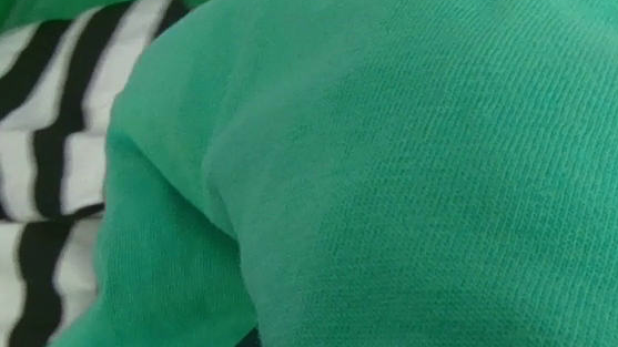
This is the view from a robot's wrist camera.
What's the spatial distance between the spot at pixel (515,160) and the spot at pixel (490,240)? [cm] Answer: It comes to 0.9 centimetres.
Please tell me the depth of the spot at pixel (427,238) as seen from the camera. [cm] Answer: Its depth is about 7.6 centimetres.
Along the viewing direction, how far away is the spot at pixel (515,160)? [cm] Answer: 7.5 centimetres from the camera.
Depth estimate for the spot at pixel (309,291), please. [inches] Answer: 3.2 inches or so.
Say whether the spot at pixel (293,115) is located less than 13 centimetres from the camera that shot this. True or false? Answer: True.
